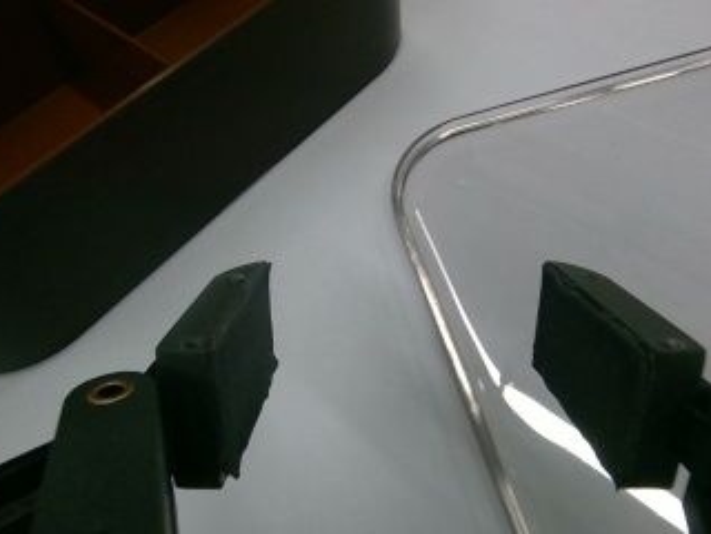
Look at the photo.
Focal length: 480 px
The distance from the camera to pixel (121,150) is 14.4 centimetres.
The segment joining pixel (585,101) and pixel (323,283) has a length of 13.4 centimetres.
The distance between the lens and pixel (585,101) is 19.9 centimetres.
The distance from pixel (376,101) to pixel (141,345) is 13.9 centimetres.
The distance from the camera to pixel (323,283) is 17.2 centimetres.
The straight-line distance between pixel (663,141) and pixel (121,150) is 19.3 centimetres.
